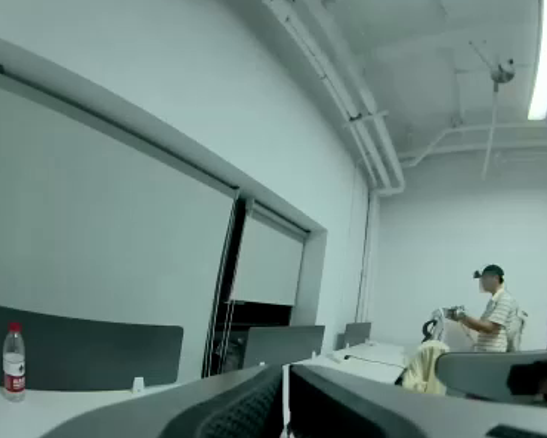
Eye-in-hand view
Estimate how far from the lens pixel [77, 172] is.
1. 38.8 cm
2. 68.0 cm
2
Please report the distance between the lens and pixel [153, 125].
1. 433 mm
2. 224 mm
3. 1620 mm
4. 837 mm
4
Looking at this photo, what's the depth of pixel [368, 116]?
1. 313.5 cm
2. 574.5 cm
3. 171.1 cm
3
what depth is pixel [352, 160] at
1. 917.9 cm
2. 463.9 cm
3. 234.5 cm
3
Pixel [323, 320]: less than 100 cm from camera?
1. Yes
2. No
2
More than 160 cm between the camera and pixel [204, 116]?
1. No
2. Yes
1
